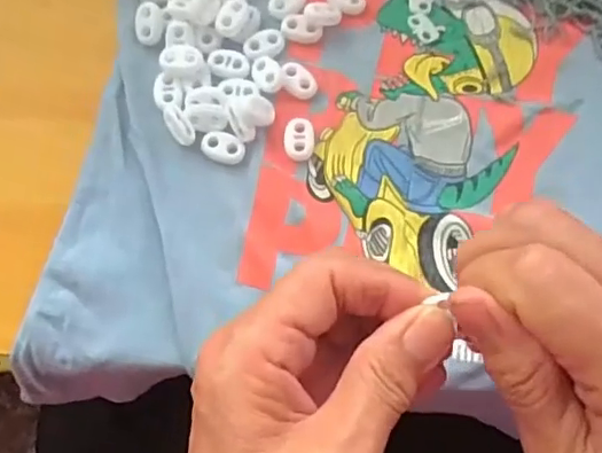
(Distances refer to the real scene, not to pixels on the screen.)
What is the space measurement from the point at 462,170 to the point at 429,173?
17 mm

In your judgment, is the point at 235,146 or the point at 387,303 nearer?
the point at 387,303

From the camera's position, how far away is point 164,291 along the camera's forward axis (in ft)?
0.989

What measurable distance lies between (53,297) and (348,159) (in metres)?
0.157

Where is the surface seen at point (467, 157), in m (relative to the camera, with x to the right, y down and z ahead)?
(0.085, -0.035, 0.328)

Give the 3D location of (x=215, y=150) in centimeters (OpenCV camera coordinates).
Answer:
(-4.3, -3.8, 31.9)

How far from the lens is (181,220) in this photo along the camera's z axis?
31.2 centimetres

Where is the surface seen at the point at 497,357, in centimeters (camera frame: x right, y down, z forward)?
(6.0, 4.0, 19.9)

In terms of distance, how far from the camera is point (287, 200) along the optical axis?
317 mm

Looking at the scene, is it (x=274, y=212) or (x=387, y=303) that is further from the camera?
(x=274, y=212)

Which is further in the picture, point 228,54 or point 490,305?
point 228,54

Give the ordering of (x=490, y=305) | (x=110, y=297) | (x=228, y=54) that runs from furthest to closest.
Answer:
(x=228, y=54), (x=110, y=297), (x=490, y=305)

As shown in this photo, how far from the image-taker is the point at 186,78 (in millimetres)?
329

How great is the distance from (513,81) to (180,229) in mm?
191

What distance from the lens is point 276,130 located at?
32.7 cm

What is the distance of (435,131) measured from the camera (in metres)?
0.330

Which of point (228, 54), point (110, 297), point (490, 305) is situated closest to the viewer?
point (490, 305)

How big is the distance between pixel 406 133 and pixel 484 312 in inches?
6.05

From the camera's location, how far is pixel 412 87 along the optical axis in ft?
1.108

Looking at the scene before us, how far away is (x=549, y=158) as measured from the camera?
0.329m

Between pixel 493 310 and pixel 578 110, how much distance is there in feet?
0.626

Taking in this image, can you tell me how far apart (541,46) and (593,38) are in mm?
28

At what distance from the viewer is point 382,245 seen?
31.4cm
